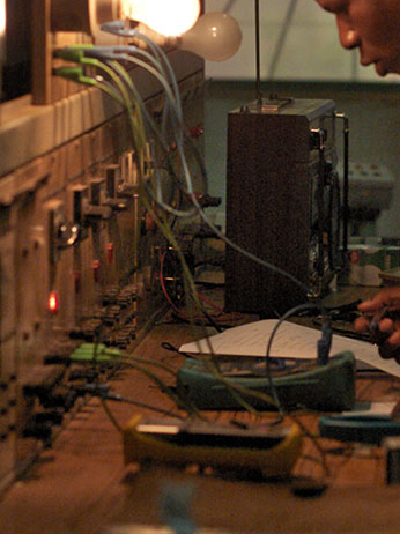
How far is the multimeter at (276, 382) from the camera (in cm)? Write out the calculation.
Endpoints: (176, 381), (355, 381)
Physical span ~ 18.4 cm
Apparent span = 355 - 176 = 179 px
Focal length ~ 2690 px
Depth = focal length * physical span / apparent span = 2690 * 18.4 / 179 = 276.5 cm
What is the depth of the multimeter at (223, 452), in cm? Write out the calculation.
Endpoints: (122, 444), (301, 452)
Physical span ~ 17.2 cm
Apparent span = sqrt((301 - 122)**2 + (452 - 444)**2) = 179 px
Depth = focal length * physical span / apparent span = 2690 * 17.2 / 179 = 258.5 cm
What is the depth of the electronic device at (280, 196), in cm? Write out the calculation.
Endpoints: (285, 102), (281, 315)
Physical span ~ 25.0 cm
Apparent span = sqrt((285 - 281)**2 + (315 - 102)**2) = 213 px
Depth = focal length * physical span / apparent span = 2690 * 25.0 / 213 = 315.7 cm
